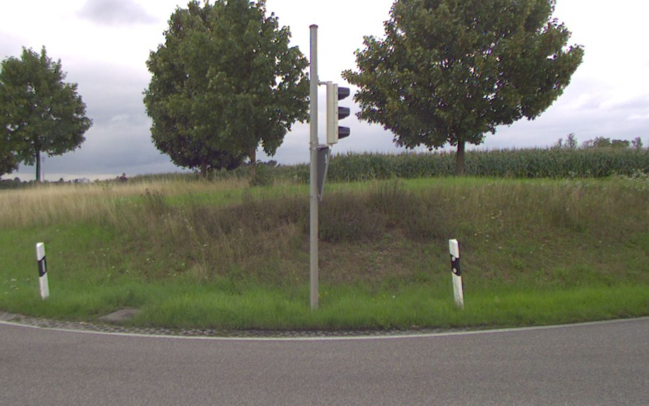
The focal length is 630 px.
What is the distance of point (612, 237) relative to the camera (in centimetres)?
1472

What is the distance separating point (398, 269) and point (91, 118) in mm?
31777

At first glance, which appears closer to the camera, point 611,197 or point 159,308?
point 159,308

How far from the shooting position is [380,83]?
81.7 feet

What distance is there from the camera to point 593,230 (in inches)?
583

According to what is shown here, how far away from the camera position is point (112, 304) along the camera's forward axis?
29.3 feet

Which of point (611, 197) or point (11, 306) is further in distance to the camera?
point (611, 197)

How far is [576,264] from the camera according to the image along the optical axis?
13.2 m

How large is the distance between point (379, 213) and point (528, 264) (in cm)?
298

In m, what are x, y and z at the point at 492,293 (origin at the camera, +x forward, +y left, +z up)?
(10.34, -2.56, -1.38)

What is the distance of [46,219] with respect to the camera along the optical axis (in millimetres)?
16229

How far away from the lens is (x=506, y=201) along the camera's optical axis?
49.0 feet

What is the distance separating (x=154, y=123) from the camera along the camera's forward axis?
3979 centimetres

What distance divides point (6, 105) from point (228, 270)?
29636 mm

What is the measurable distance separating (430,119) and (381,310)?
747 inches

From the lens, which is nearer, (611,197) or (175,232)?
(175,232)

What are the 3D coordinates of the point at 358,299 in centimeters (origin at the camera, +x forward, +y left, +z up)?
(896, -45, -130)

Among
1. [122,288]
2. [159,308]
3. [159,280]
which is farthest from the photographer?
[159,280]

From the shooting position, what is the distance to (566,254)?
44.8 feet

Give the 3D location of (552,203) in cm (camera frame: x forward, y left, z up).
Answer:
(1519, -507, -2)

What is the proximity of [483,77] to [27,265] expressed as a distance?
57.7ft

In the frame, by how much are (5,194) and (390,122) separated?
1562cm

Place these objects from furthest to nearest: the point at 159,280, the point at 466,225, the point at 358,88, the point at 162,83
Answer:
the point at 162,83, the point at 358,88, the point at 466,225, the point at 159,280
